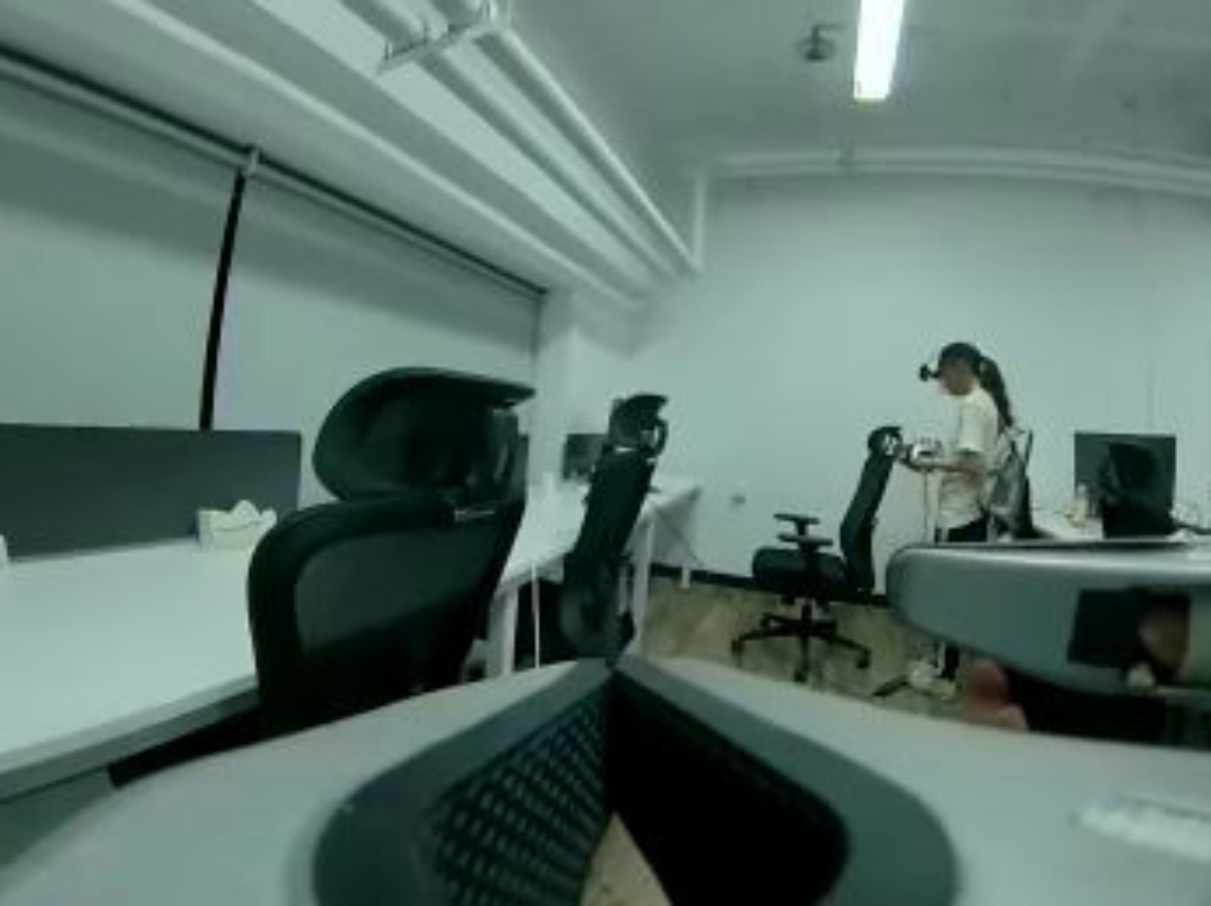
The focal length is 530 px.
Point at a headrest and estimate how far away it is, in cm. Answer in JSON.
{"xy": [411, 425], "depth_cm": 59.9}
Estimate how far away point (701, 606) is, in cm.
284.4
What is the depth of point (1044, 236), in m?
2.511
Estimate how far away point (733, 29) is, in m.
2.252
